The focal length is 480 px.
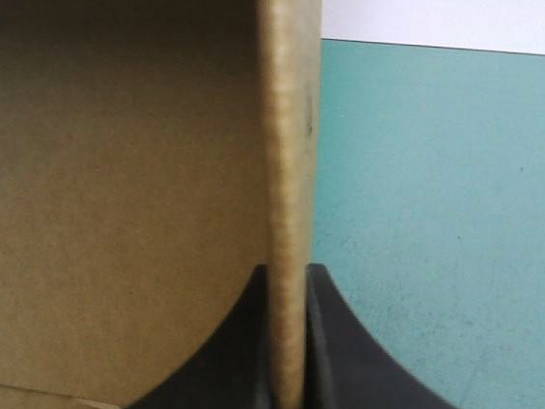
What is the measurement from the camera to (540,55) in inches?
18.59

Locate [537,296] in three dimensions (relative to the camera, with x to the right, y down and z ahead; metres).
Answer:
(0.202, 0.070, 0.370)

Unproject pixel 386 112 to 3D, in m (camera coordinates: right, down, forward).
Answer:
(0.113, -0.092, 0.469)

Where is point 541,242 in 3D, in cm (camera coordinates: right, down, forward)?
(21.7, 3.0, 38.8)

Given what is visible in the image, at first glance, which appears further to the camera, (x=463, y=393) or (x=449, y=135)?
(x=449, y=135)

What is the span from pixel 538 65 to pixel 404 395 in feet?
1.628

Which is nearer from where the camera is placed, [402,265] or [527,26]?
[402,265]

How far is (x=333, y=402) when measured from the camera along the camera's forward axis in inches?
2.65

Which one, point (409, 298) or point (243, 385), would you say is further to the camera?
point (409, 298)

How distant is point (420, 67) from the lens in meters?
0.488

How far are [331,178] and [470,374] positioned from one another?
0.636 feet

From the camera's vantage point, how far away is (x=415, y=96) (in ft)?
1.550

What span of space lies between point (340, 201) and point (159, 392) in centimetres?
37.3

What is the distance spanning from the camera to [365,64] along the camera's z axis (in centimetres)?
50.1

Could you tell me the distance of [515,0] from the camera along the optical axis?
0.469m

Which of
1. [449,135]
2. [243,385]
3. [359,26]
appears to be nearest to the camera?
[243,385]

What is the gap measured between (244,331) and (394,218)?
348mm

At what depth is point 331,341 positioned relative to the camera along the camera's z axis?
0.281ft

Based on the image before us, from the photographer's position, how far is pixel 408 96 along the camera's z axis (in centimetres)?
47.4

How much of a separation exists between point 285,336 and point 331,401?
19mm

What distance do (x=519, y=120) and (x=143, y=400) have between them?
18.16 inches

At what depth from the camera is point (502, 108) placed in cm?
45.1

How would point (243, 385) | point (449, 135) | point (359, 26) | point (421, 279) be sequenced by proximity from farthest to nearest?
point (359, 26) → point (449, 135) → point (421, 279) → point (243, 385)
